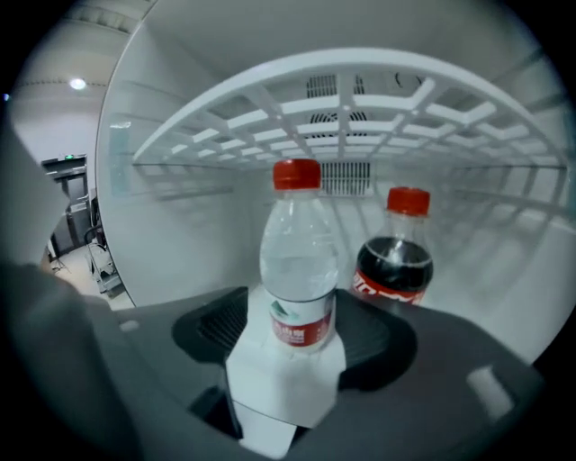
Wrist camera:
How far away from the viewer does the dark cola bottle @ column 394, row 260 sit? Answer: Approx. 7.6 cm
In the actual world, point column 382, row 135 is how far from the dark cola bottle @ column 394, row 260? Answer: Approx. 9.0 cm
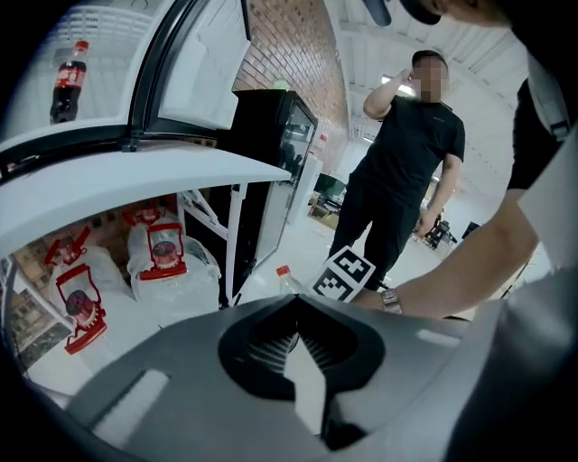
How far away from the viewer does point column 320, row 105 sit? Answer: Approx. 140.8 cm
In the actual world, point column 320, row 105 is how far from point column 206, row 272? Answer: Approx. 215.5 cm
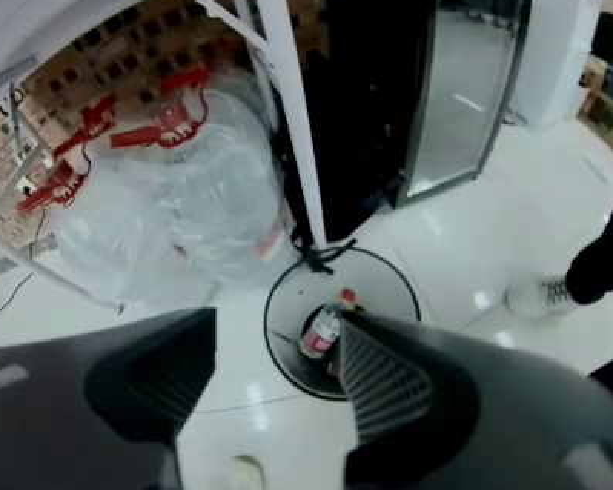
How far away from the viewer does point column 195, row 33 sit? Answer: Approx. 43.4 cm
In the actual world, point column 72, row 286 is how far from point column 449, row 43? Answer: Approx. 106.6 cm
